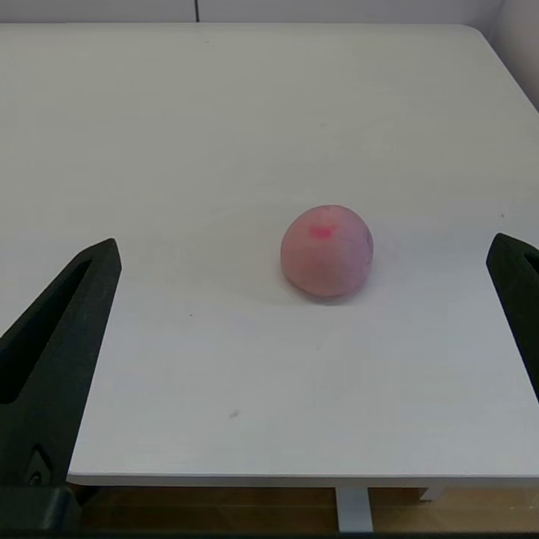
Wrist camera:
To fit around the small pale-pink rounded peach located at [326, 244], the fingers should spread 5.6 cm.
